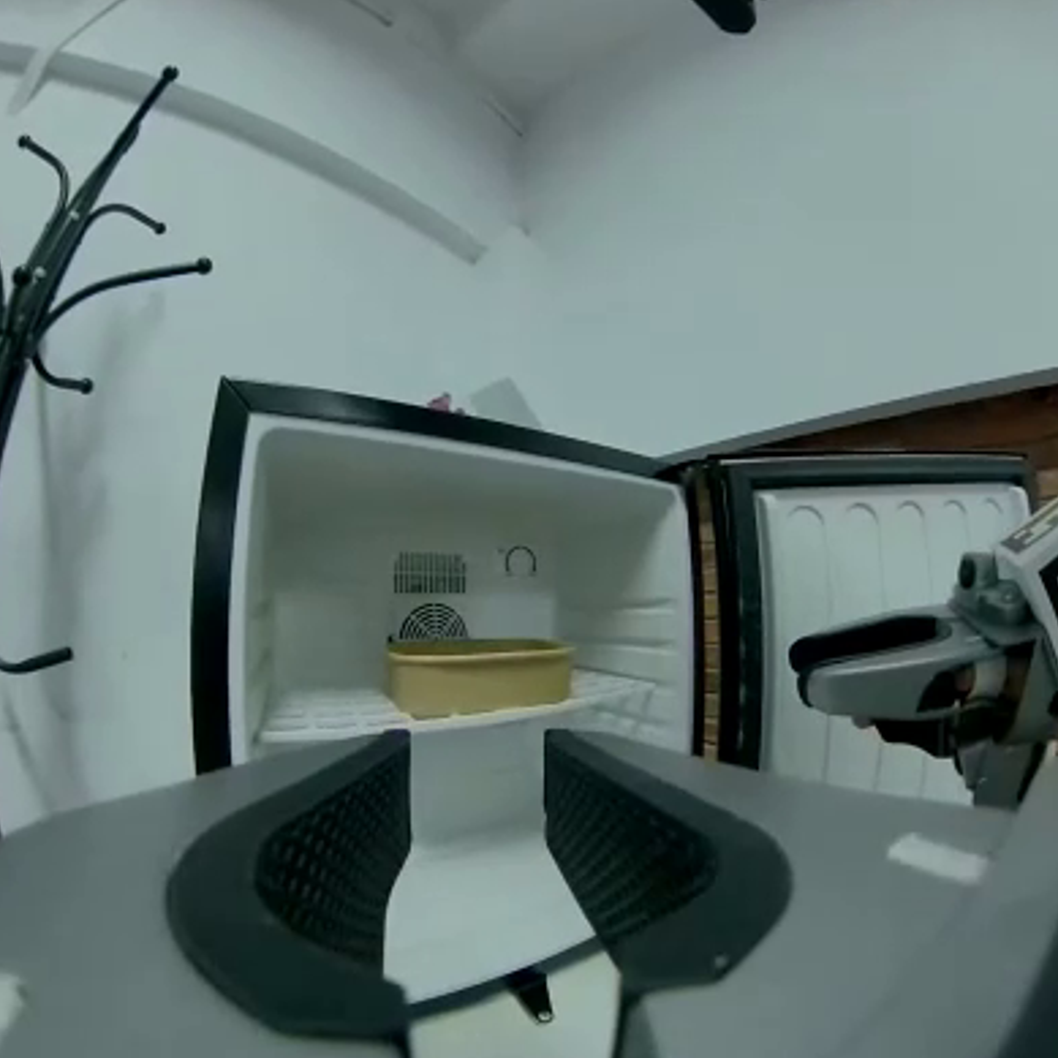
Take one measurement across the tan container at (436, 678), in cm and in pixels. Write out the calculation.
Actual size ≈ 14.7 cm
Edge pixels: (389, 681), (569, 674)
Size in the image = √((569 − 389)² + (681 − 674)²) = 180 px
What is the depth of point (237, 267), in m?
0.63
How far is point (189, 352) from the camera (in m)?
0.57
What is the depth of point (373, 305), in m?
0.82
